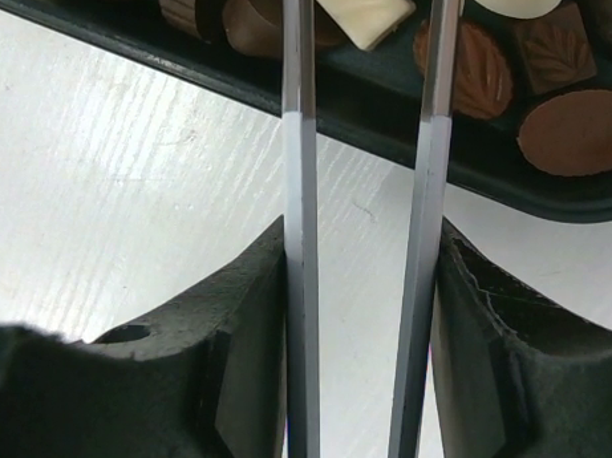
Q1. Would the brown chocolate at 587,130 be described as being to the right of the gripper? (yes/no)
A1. yes

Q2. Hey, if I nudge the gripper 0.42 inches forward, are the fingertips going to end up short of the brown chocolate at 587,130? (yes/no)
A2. yes

